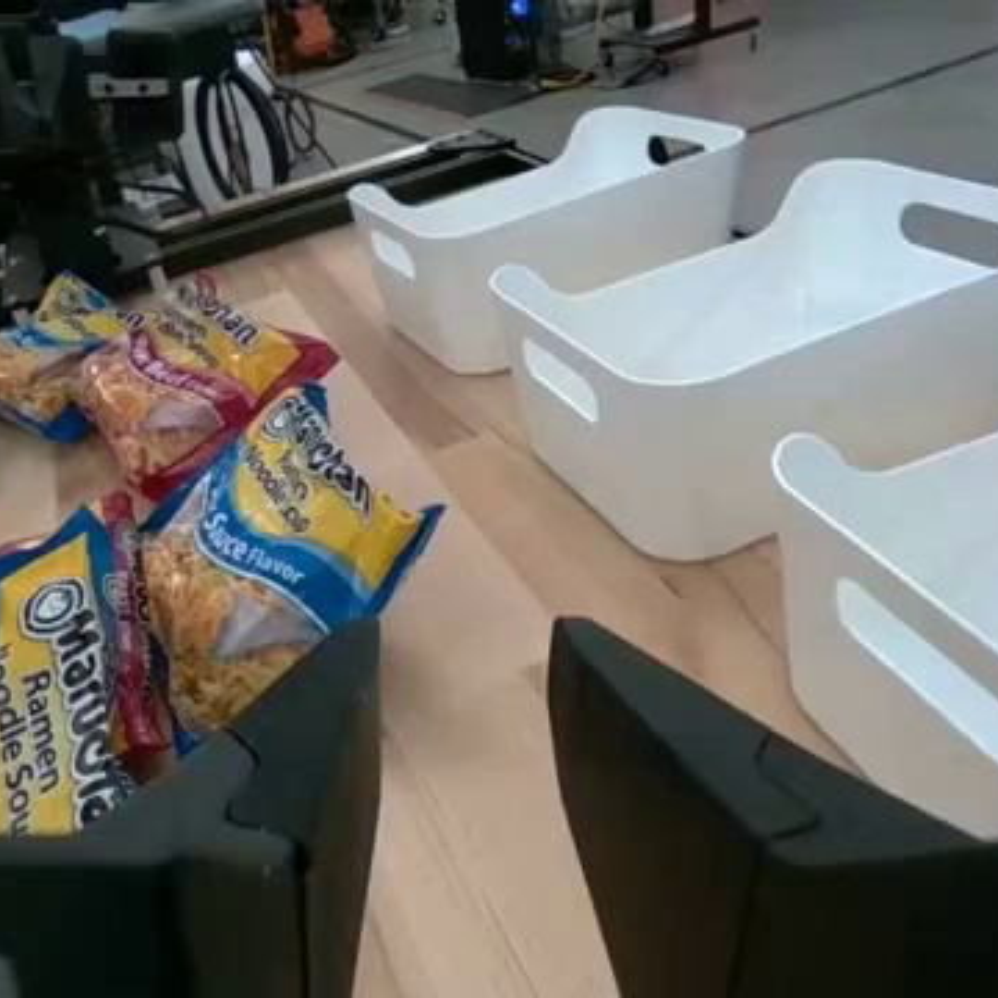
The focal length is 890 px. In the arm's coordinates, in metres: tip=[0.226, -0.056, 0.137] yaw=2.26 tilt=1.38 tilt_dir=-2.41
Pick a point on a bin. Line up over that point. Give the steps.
Bin: pixel (860, 336)
Spot straight below the gripper: below the picture
Error right in the picture ≈ 0.138 m
Error up in the picture ≈ 0.199 m
Picture right, in the arm's axes = (cos(yaw), sin(yaw)) = (cos(2.26), sin(2.26)) = (-0.636, 0.772)
Picture up, in the arm's axes = (-sin(yaw), cos(yaw)) = (-0.772, -0.636)
Move = error right * picture right + error up * picture up = 0.138 * (-0.636, 0.772) + 0.199 * (-0.772, -0.636) = (-0.241, -0.020) m
Goal = tip + move = (0.226, -0.056) + (-0.241, -0.020) = (-0.015, -0.076) m
Length of the move = sqrt((-0.241)^2 + (-0.020)^2) = 0.242 m
Lined up to begin with (within 0.02 m)? 0.242 >= 0.02, so no
